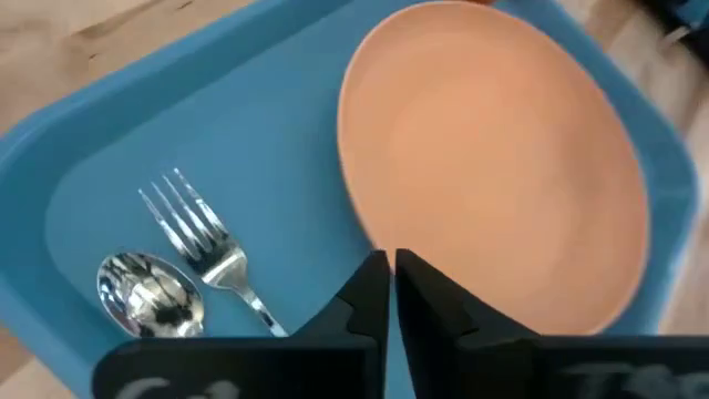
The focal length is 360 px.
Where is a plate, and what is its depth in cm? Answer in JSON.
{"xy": [491, 166], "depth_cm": 27.6}
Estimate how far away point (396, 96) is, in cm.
25.8
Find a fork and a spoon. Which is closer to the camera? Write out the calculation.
Fork: pixel (213, 253), depth ≈ 19.3 cm
Spoon: pixel (149, 294), depth ≈ 17.1 cm
Comparison: 17.1 < 19.3
Closer to the camera: spoon
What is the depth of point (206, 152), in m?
0.208
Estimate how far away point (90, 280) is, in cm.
17.1
